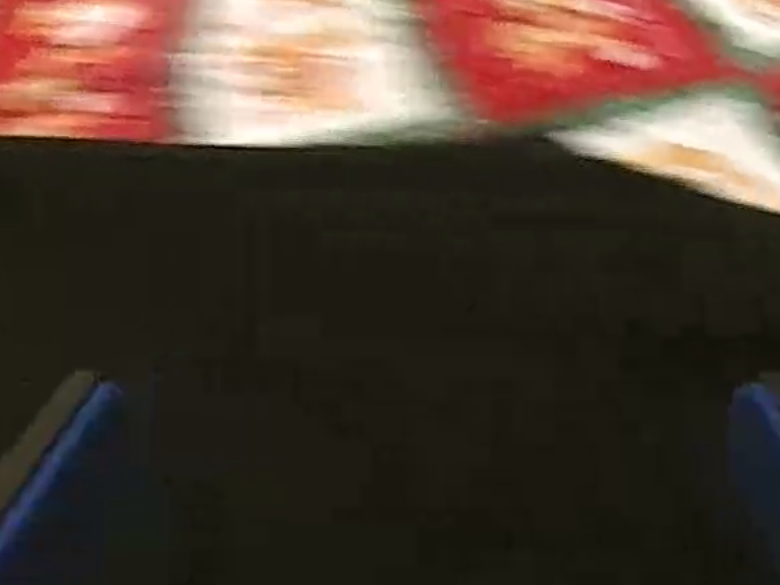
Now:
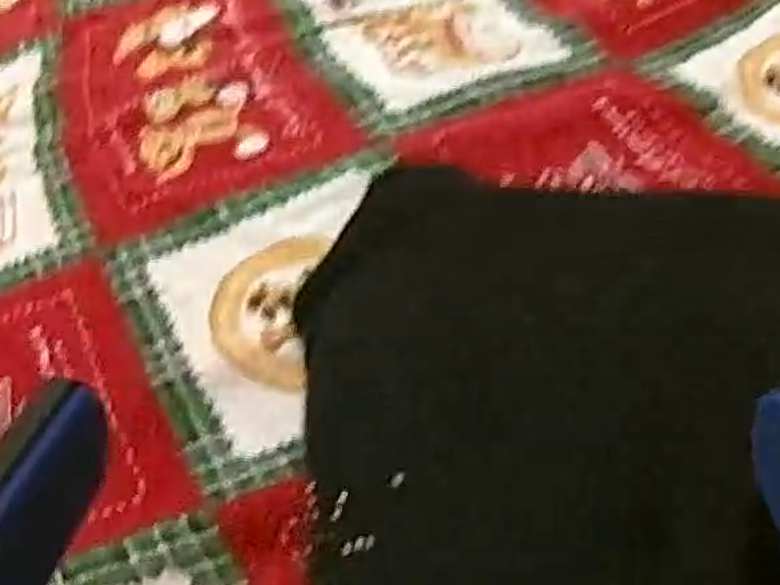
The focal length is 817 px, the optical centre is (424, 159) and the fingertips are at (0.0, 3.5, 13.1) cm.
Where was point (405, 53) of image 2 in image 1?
[748, 1]
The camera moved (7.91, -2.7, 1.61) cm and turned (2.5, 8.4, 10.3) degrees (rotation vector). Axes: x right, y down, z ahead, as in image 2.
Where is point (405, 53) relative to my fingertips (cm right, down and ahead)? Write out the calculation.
In image 1: (748, 1)
Lens distortion: too large to triangulate
Depth by eye ≈ 29.9 cm
Right of the camera = (x − centre x) × depth ÷ focal length = (405 − 424) × 29.9 ÷ 817 = -0.7 cm
Down from the camera = (y − centre y) × depth ÷ focal length = (53 − 159) × 29.9 ÷ 817 = -3.9 cm
Offset = (right, down, depth) − fingertips = (-0.7, -3.9, 29.9) − (0.0, 3.5, 13.1) = (-0.7, -7.4, 16.8) cm
Between the fingers? no
